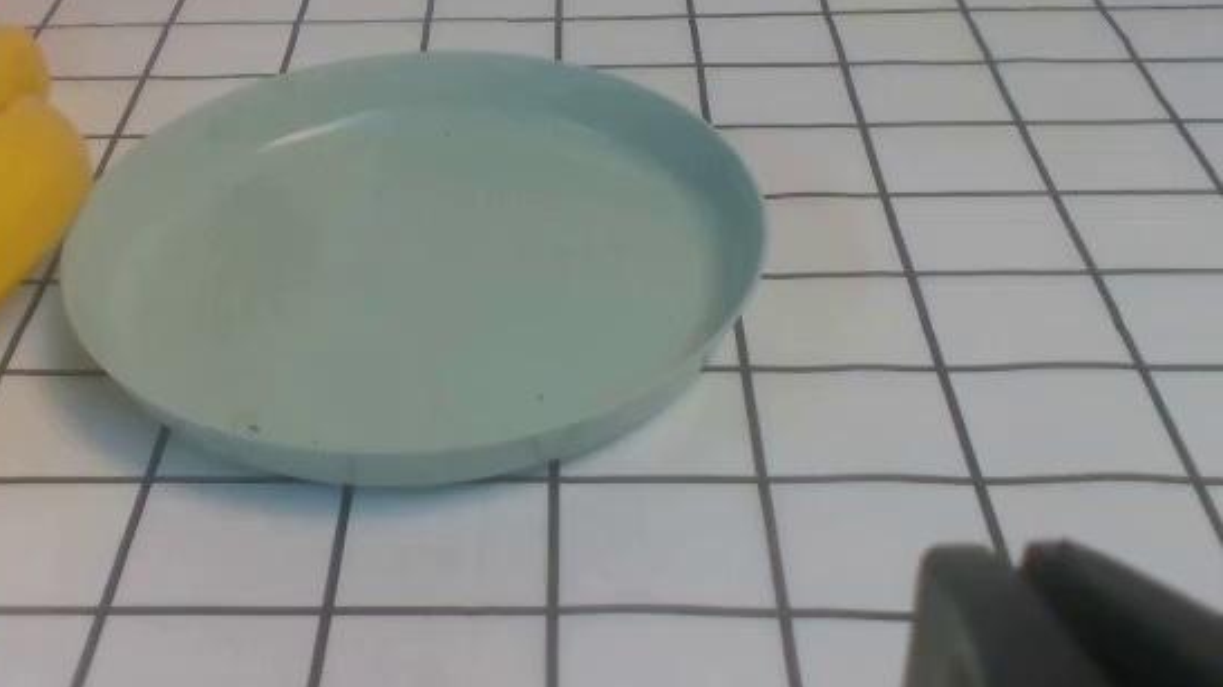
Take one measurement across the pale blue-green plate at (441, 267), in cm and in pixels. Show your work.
True size: about 18.8 cm
Edge pixels: (63, 269), (759, 269)
Size in the image = 759 - 63 = 696 px
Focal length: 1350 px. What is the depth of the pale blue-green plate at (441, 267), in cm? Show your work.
Distance = focal length * true size / size in the image = 1350 * 18.8 / 696 = 36.5 cm
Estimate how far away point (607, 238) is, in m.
0.398
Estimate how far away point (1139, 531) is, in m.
0.311
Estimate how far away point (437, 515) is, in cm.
32.3
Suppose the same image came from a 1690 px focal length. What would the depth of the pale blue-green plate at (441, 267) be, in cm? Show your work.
Distance = focal length * true size / size in the image = 1690 * 18.8 / 696 = 45.6 cm
